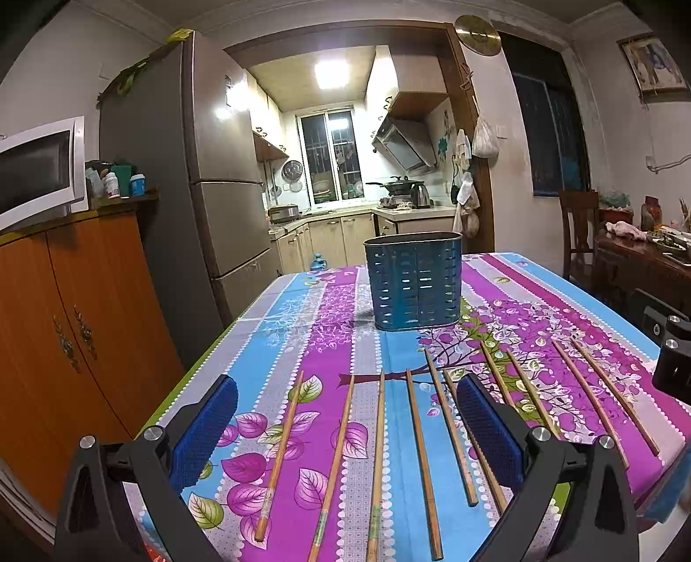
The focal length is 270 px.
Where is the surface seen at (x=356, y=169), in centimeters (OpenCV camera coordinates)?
(15.2, -154.2, 354.8)

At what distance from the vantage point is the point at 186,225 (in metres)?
0.849

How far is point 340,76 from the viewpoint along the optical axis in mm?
2332

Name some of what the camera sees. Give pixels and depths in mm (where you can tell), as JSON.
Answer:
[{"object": "flowered cloth", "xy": [329, 314], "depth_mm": 530}, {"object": "grey fridge", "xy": [214, 181], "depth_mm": 882}, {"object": "orange cabinet", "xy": [59, 331]}, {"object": "blue slotted utensil holder", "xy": [413, 281], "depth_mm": 401}]

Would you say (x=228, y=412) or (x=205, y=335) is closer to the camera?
(x=228, y=412)

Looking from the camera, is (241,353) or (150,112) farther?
(150,112)

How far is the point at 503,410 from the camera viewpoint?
76 mm

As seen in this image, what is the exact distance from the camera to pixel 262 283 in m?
1.224

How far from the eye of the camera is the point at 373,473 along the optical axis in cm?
19.3

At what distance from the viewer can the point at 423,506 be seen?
0.152 m

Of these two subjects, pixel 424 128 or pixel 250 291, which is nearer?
pixel 250 291

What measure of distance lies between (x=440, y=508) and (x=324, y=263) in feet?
10.037

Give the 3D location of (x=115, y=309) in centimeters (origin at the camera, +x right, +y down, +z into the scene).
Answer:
(-70.9, 7.5, 61.6)

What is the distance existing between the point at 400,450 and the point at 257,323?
1.322ft

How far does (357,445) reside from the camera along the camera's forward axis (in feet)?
0.747

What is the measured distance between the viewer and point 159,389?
2.433 feet

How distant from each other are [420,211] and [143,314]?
186.0 cm

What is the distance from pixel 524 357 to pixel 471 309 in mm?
162
